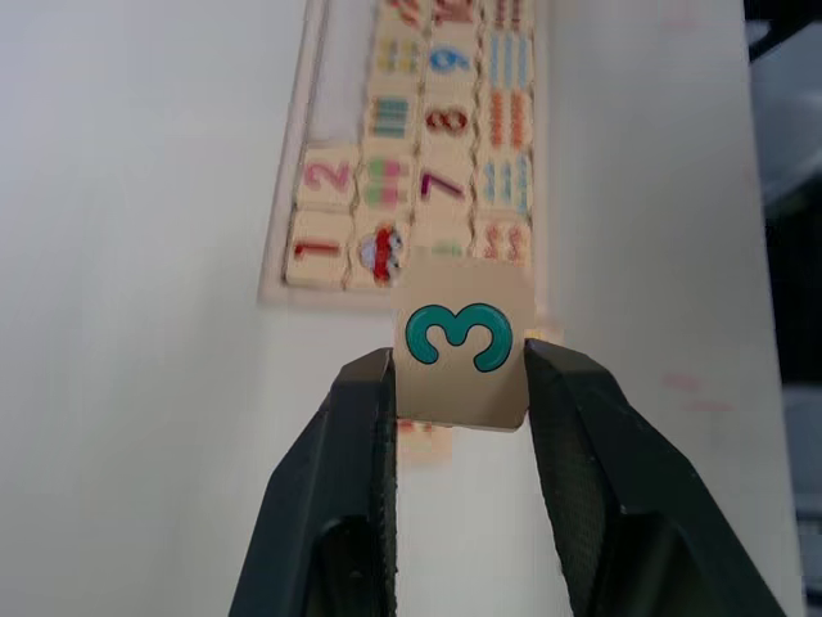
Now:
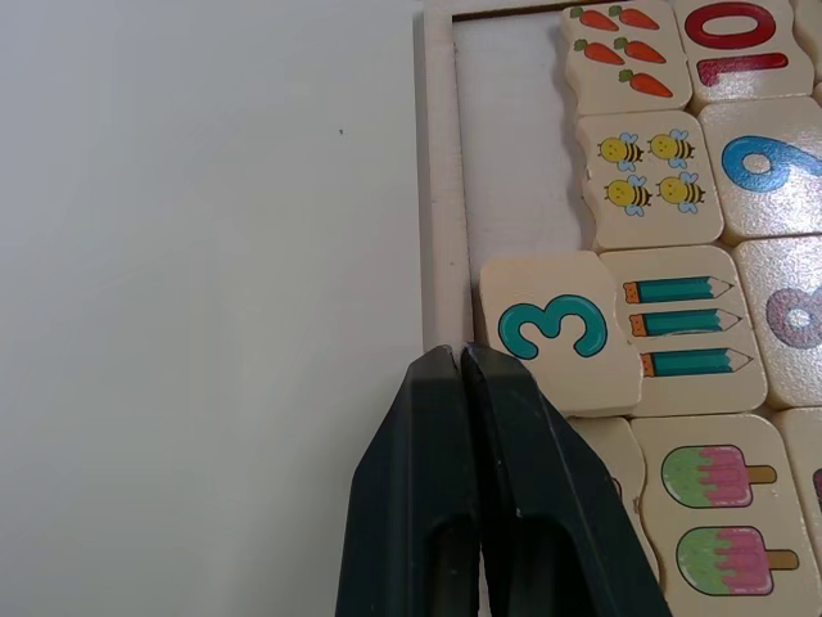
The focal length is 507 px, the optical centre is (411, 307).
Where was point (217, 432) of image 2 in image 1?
[189, 138]
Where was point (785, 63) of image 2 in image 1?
[472, 21]
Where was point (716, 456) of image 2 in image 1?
[389, 164]
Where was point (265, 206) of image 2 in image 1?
[223, 48]
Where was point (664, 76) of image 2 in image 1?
[419, 17]
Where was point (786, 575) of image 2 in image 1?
[400, 202]
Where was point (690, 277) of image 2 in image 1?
[401, 101]
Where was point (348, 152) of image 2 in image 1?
[267, 29]
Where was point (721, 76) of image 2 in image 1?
[443, 22]
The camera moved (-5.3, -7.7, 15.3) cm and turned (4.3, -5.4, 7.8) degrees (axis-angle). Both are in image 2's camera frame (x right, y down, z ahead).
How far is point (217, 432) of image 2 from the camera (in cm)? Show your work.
Match in image 1: (189, 138)
Lens distortion: small
Without the rotation = (189, 138) rotated by (-4.3, 5.4, -7.8) degrees = (230, 211)
Disparity in y = 211 - 432 = -221 px
Pixels from centre = 211 - 307 = -96 px
Depth = (focal length · move down - pixels from centre · move ahead) / disparity = (507 · (-7.7) - (-96) · 15.3) / (-221) = (-3903.9 - (-1468.8)) / (-221) = -2435.1 / (-221) = 11.0 cm
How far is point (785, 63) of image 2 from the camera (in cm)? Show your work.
Match in image 1: (472, 21)
Lens distortion: small
Without the rotation = (472, 21) rotated by (-4.3, 5.4, -7.8) degrees = (482, 58)
Disparity in x = 482 - 785 = -303 px
Pixels from centre = 482 - 411 = 71 px
Depth = (focal length · move right - pixels from centre · move ahead) / disparity = (507 · (-5.3) - 71 · 15.3) / (-303) = (-2687.1 - 1086.3) / (-303) = -3773.4 / (-303) = 12.5 cm
